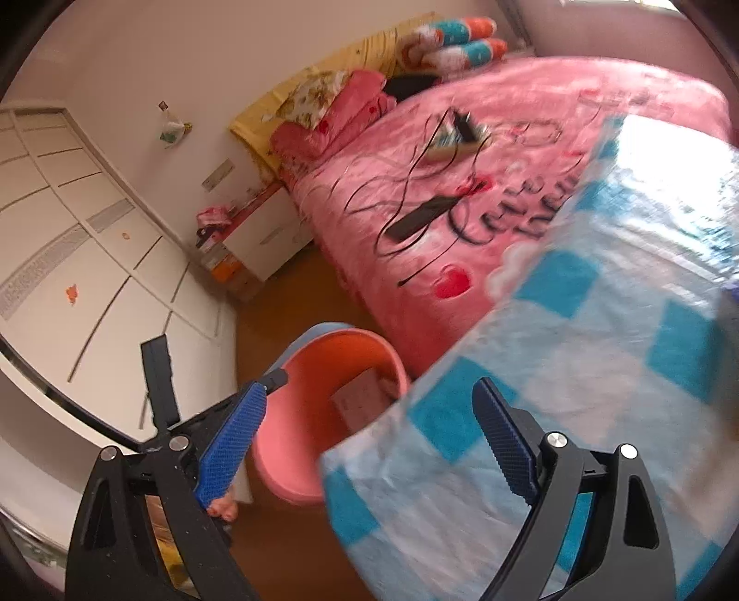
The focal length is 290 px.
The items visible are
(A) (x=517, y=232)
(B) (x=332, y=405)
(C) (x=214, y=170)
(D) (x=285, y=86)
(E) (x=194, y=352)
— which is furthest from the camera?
(C) (x=214, y=170)

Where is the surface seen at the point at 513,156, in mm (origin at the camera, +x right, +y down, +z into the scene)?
(293, -311, 478)

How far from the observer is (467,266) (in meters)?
0.350

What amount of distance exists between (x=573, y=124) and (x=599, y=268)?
56.1 centimetres

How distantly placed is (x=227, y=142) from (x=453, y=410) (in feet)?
6.906

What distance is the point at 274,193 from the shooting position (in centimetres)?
154.5

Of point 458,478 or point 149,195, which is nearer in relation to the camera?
point 458,478

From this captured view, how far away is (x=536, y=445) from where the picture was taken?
0.069 meters

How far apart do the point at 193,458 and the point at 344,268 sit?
621 mm

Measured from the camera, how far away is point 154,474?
0.049 metres

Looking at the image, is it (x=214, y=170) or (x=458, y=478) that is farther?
(x=214, y=170)

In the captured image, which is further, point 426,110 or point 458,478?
point 426,110

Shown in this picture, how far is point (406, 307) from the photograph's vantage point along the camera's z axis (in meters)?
0.386

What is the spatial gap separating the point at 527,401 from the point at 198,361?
58.75 inches

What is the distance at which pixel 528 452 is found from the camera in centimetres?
6.7

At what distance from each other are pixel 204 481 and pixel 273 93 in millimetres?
2132

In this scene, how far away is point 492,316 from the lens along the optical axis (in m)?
0.197

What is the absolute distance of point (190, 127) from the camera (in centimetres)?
135.6

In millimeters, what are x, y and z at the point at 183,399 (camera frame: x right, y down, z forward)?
(-814, 400, 981)

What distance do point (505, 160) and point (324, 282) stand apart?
46.17 inches

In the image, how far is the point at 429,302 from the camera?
34.7 cm

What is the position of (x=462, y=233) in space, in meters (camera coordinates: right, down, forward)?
(0.134, -0.110, 0.404)

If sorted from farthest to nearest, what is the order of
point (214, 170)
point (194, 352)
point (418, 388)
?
point (214, 170) > point (194, 352) > point (418, 388)
